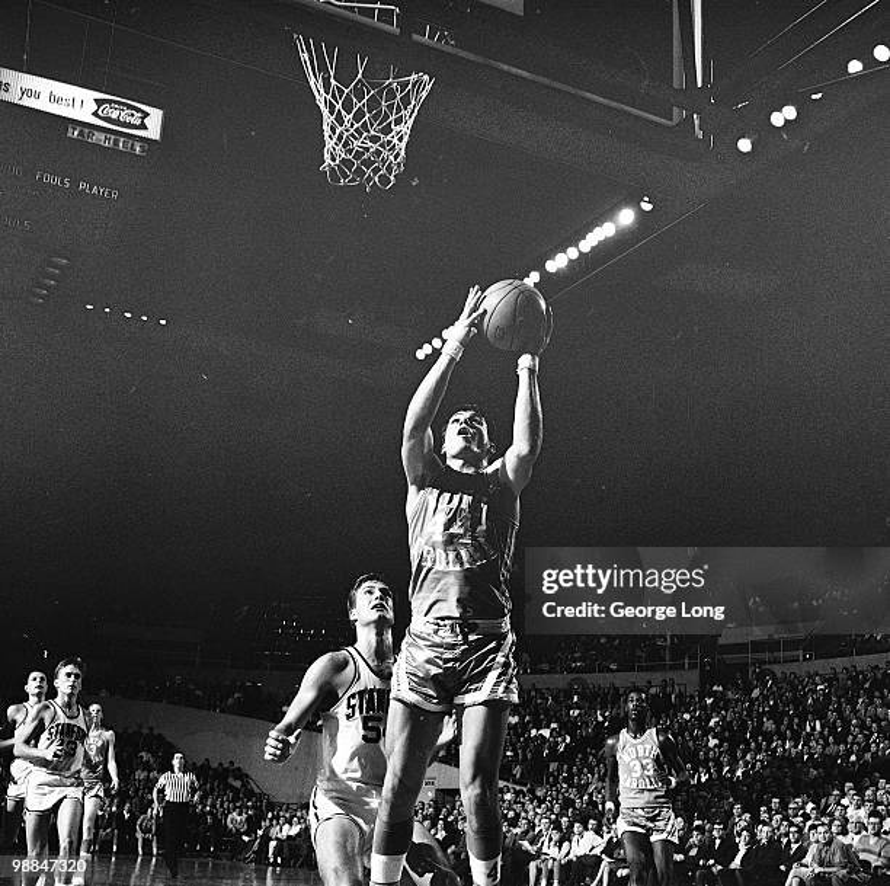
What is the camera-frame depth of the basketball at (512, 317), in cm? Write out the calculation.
Edges: (517, 279), (517, 355)
True span across the line of sight ≈ 31.0 cm
Span in pixels = 355 - 279 = 76 px
Focal length ≈ 1140 px
Distance from the camera = focal length × true span / span in pixels = 1140 × 31.0 / 76 = 465.0 cm
